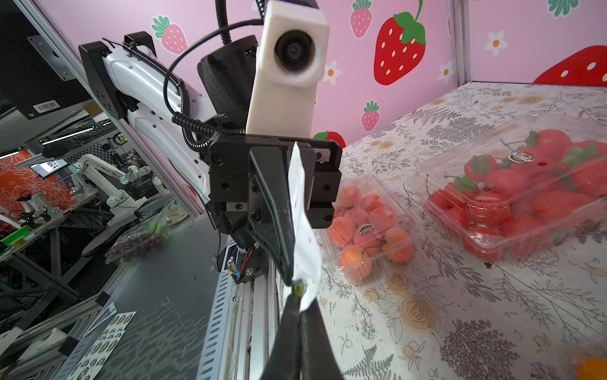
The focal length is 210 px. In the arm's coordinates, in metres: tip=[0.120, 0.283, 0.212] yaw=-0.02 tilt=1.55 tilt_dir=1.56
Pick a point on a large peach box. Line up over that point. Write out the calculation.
Large peach box: pixel (367, 226)
Where the gripper would land: (301, 307)
Offset right in the picture ≈ 0.051 m
Offset up in the picture ≈ 0.198 m
Picture right, in the arm's axes = (cos(yaw), sin(yaw)) = (cos(-0.02), sin(-0.02)) = (1.000, -0.020)
Picture up, in the arm's axes = (-sin(yaw), cos(yaw)) = (0.020, 1.000)
Move = offset right · picture right + offset up · picture up = 0.051 · (1.000, -0.020) + 0.198 · (0.020, 1.000) = (0.055, 0.197) m
Target = tip + move = (0.120, 0.283) + (0.055, 0.197) = (0.175, 0.480) m
Distance to move = √(0.055² + 0.197²) = 0.205 m
Lined up to begin with (within 0.02 m)? 0.205 ≥ 0.02, so no
